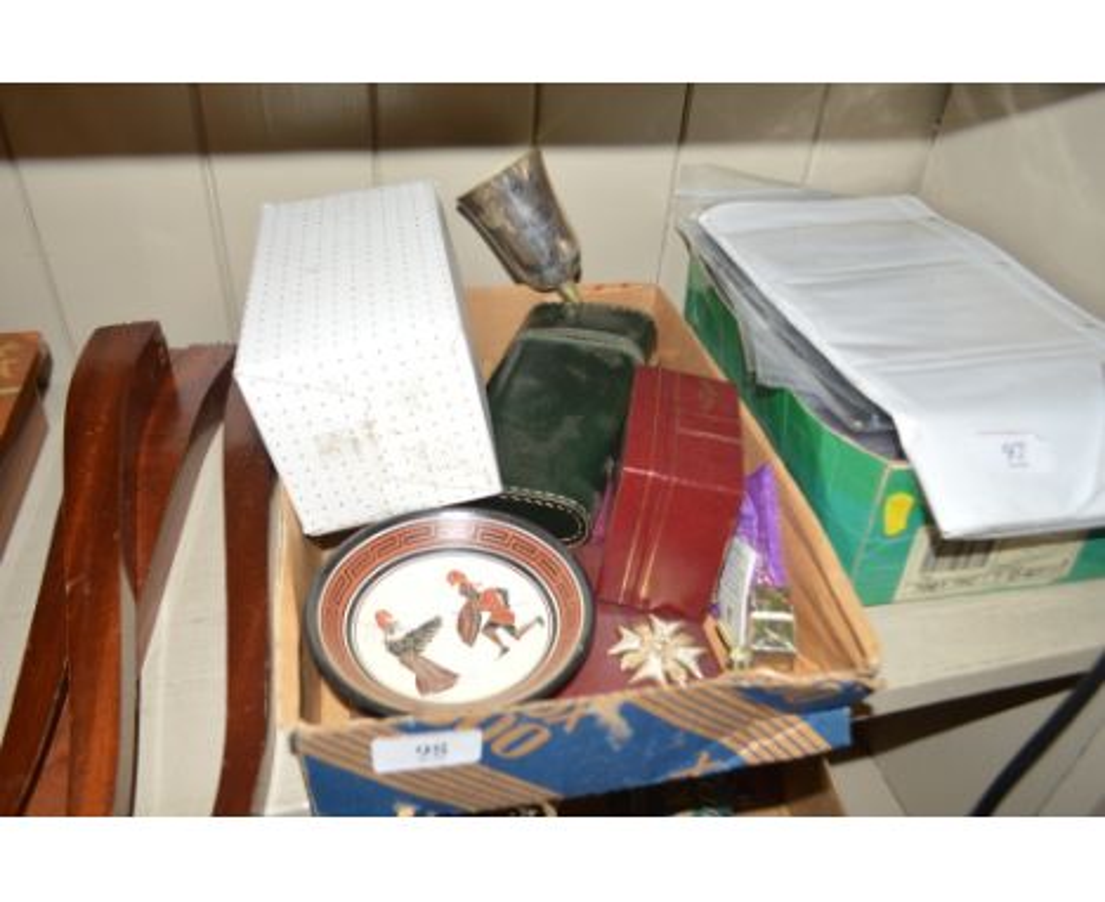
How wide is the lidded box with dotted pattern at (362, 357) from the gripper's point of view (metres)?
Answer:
0.117
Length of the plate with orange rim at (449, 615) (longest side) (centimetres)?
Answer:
15.3
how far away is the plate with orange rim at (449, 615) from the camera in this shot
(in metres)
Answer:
0.736
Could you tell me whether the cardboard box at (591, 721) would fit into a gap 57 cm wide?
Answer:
yes
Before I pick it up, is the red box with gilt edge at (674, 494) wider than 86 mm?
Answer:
no
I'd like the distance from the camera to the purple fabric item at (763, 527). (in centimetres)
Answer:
74.5
